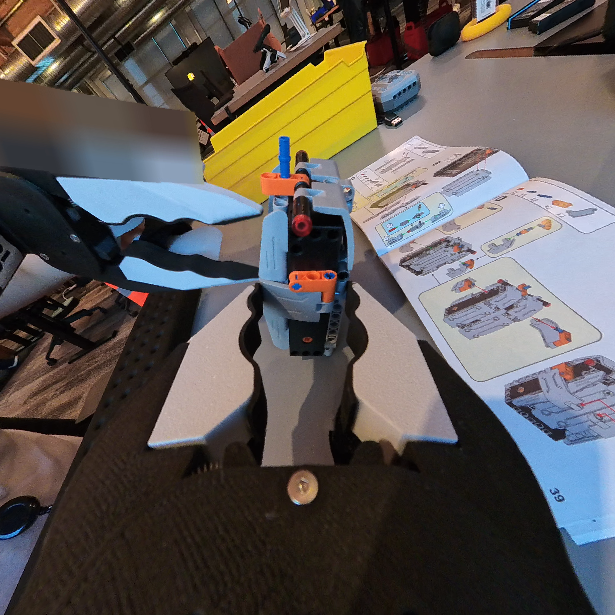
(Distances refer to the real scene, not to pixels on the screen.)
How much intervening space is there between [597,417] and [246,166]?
0.453 meters

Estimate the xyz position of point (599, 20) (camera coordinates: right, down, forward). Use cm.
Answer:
(32.1, -31.5, 28.4)

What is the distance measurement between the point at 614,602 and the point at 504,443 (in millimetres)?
80

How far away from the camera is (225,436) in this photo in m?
0.065

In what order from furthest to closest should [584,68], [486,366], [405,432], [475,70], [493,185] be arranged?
[475,70] > [584,68] > [493,185] > [486,366] > [405,432]

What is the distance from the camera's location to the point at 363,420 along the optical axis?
0.230ft

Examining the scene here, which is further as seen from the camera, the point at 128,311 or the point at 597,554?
the point at 128,311

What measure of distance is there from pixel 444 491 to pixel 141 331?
0.354 metres

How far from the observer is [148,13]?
4938mm

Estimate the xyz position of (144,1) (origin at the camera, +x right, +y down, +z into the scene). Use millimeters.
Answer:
(-2967, -5569, 4700)

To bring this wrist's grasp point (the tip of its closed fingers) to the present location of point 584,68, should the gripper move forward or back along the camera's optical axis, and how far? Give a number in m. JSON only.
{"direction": "forward", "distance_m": 0.098}

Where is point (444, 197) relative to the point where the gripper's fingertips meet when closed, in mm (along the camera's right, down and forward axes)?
(115, -78, 61)

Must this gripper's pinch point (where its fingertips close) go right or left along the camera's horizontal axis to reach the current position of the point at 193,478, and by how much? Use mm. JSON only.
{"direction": "left", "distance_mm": 21}

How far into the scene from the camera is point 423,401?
71 millimetres

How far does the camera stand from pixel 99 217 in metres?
0.146

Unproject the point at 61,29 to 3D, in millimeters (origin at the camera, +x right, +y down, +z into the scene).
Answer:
(-4087, -4618, 4284)

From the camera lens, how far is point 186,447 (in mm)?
61

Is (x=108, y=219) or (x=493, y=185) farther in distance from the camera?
(x=493, y=185)

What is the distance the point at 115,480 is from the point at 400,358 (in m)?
0.080

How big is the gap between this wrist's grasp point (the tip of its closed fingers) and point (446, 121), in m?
0.321

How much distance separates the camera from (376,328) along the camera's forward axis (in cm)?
9.8

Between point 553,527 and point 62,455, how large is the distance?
1.515 ft

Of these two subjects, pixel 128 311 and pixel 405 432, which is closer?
pixel 405 432

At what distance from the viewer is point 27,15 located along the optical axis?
4224 mm

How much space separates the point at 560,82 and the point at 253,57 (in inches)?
104.15

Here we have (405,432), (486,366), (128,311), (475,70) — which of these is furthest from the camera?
(128,311)

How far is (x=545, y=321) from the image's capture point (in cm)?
13.4
